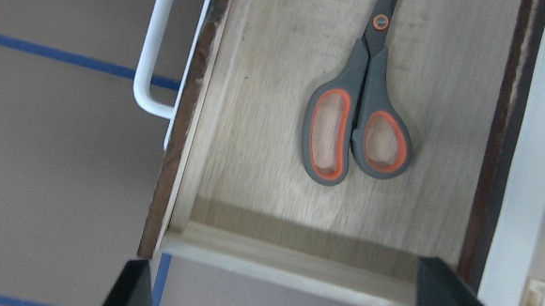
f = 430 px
Prompt: How far are you from the handle at (333, 101)? Measure from the fingertips. I need it in cm. Just the number.
Response: 16.7

